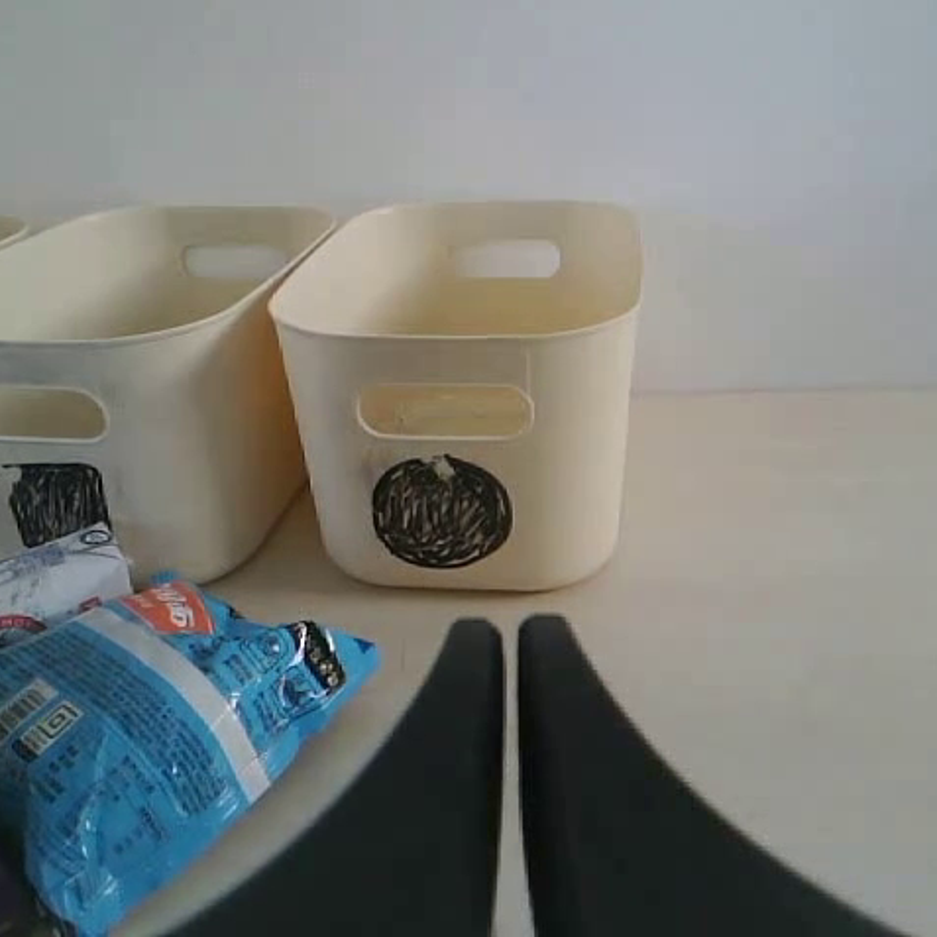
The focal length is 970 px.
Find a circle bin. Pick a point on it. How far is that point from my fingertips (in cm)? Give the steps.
Where the fingertips would meet: pixel (511, 681), depth ≈ 12.0 cm
Circle bin: pixel (425, 480), depth ≈ 45.3 cm
Ahead = object depth - fingertip depth = 45.3 - 12.0 = 33.3 cm
Right of the fingertips ≈ -4.2 cm
Down from the fingertips ≈ -0.6 cm
Straight-line distance = √(ahead² + right² + down²) = √(33.3² + (-4.2)² + (-0.6)²) = 33.6 cm
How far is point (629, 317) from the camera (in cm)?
42.8
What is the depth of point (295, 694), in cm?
36.9
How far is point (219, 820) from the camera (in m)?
0.336
